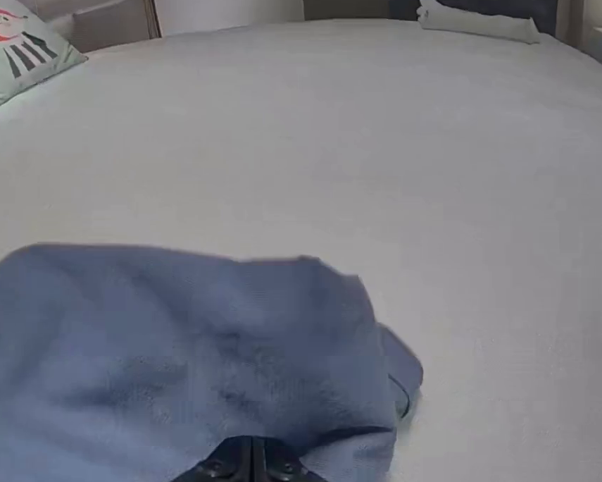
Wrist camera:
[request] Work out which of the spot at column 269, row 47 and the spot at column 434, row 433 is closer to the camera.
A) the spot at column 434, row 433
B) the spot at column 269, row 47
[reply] A
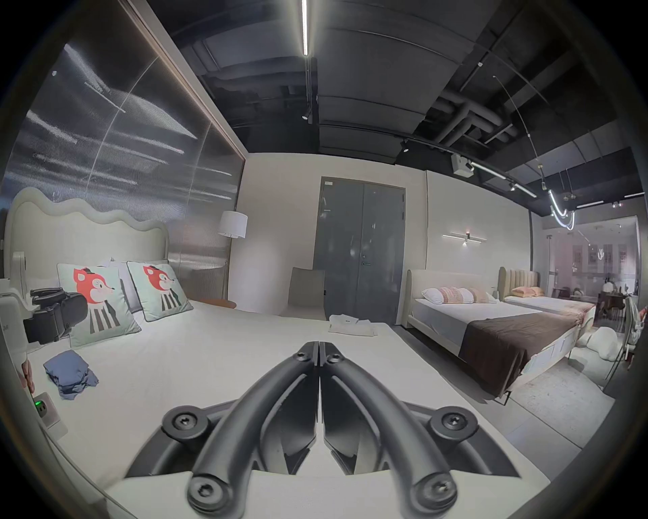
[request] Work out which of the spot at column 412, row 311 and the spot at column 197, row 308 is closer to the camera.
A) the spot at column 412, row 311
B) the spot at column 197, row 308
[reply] B
